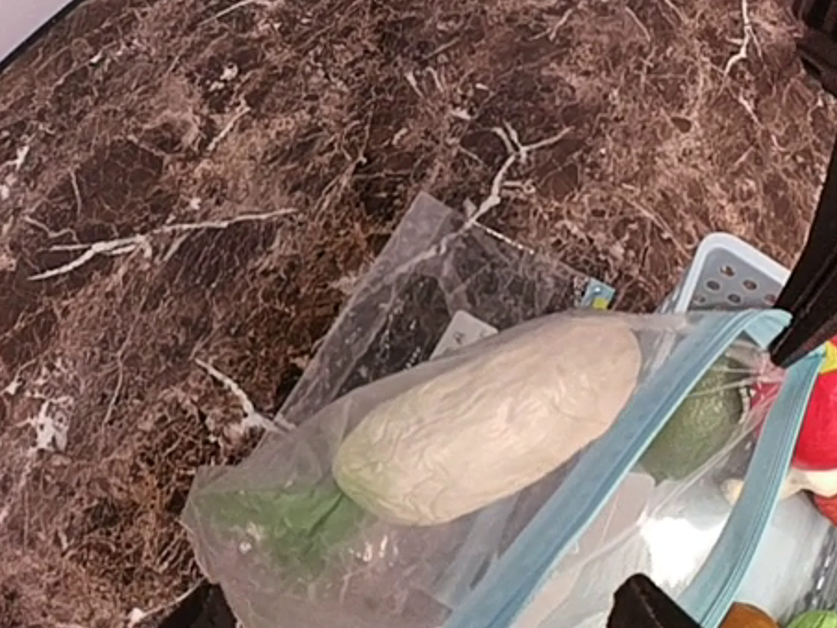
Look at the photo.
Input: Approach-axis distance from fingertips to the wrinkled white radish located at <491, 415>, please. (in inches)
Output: 4.7
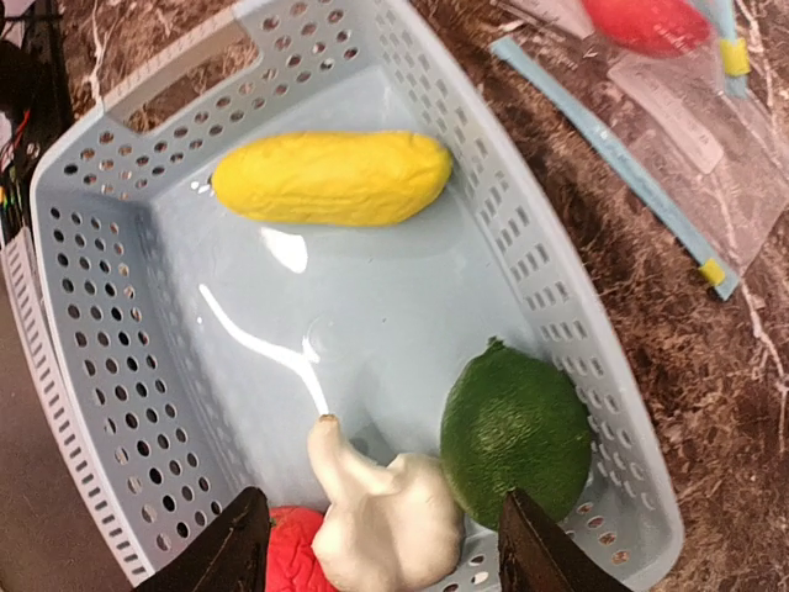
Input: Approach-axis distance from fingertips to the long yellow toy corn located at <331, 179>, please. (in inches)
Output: 4.6
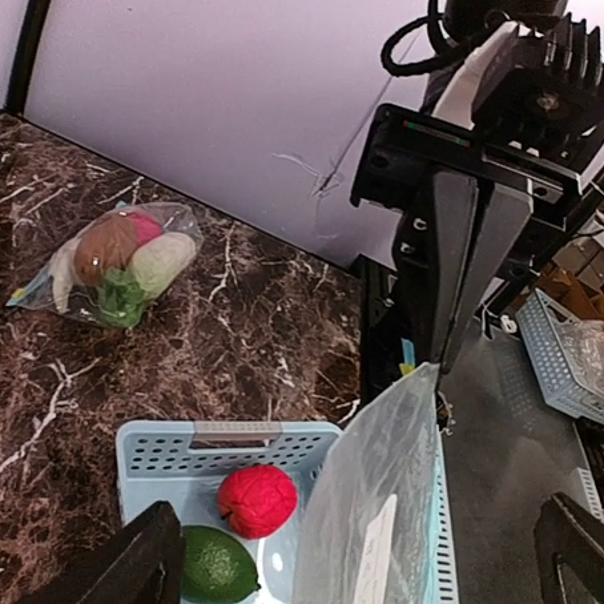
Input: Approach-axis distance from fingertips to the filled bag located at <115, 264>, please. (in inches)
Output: 11.9
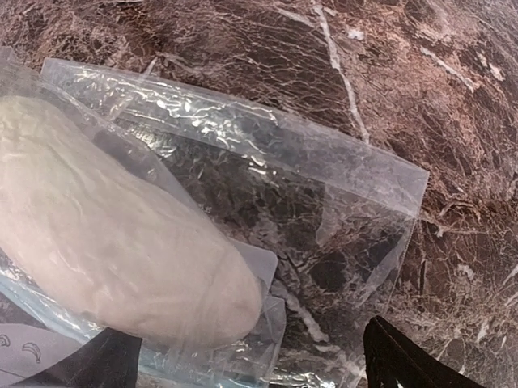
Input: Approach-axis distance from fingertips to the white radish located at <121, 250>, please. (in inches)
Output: 0.4
